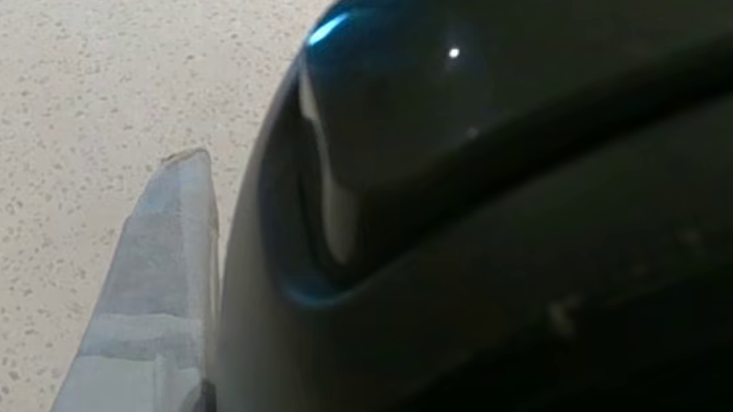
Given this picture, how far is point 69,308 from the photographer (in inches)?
13.10

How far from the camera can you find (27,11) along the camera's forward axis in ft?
1.56

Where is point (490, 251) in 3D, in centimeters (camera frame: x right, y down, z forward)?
(0.8, 0.3, 5.9)

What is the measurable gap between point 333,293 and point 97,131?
36.3 cm

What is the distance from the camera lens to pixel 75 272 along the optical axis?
345 mm

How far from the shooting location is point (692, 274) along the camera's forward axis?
53 mm

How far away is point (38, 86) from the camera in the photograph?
0.43 meters

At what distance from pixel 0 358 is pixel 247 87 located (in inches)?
7.07

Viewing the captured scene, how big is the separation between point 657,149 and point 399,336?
2.0 centimetres

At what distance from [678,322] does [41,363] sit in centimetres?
30.3

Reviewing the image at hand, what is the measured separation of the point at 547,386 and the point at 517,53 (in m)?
0.02

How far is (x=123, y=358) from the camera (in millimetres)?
93

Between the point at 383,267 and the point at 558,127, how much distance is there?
0.01 meters

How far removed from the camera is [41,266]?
347mm

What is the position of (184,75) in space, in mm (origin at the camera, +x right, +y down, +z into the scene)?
(-93, -66, 431)

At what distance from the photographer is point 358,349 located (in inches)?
2.50

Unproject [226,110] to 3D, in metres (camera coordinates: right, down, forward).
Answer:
(-0.068, -0.046, 0.413)

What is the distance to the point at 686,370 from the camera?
0.178 ft
